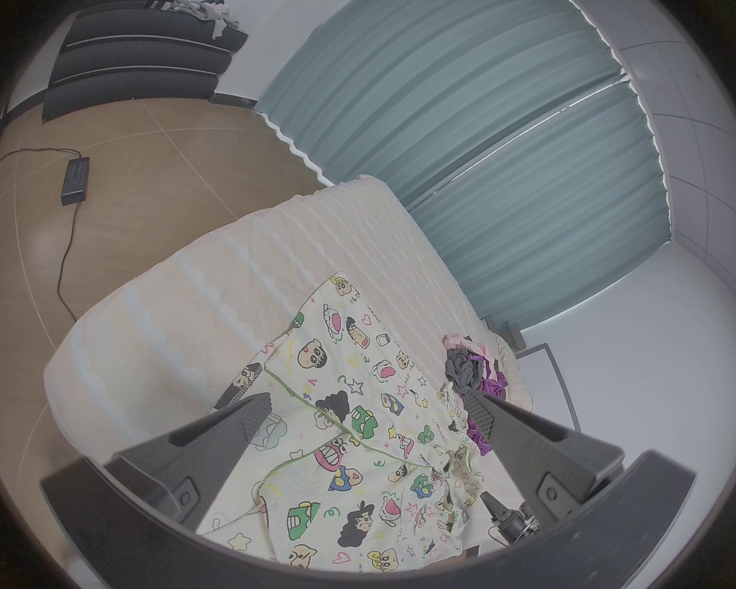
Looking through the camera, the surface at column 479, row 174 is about 123.7 cm away.
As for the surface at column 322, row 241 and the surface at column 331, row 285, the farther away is the surface at column 322, row 241.
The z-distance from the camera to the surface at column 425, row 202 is 145.7 cm.
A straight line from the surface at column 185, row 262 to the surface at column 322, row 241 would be 26.6 cm long.
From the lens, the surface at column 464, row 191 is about 134.1 cm away.
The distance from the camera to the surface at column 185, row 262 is 19.3 cm.
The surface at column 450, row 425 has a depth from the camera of 40.9 cm.
